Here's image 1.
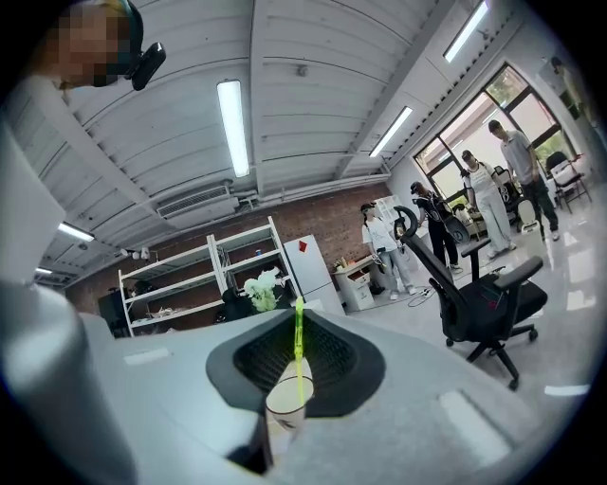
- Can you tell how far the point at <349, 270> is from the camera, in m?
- 2.29 m.
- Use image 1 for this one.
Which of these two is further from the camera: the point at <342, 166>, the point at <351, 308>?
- The point at <342, 166>.
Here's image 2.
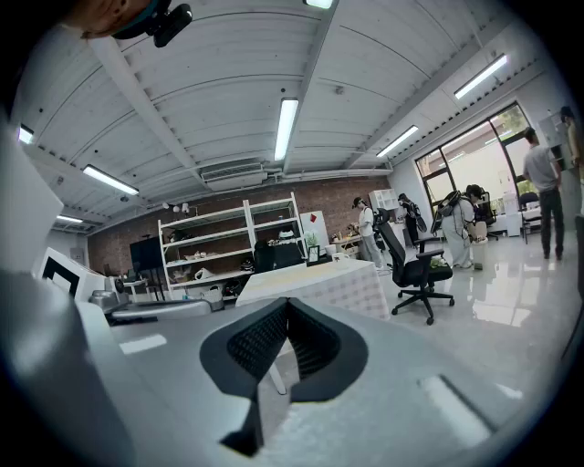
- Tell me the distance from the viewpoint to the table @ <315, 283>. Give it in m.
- 0.68 m.
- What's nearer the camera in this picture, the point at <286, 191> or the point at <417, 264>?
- The point at <417, 264>.
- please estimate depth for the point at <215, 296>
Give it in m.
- 2.18 m.
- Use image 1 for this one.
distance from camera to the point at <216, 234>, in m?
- 2.58 m.
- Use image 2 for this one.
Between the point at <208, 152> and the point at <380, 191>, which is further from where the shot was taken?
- The point at <380, 191>.
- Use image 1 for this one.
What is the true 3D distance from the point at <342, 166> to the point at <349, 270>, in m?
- 2.27 m.
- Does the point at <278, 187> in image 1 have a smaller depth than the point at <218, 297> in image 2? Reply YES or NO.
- NO.
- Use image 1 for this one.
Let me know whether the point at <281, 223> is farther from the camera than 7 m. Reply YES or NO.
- NO.
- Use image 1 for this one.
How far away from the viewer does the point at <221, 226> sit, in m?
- 2.64 m.
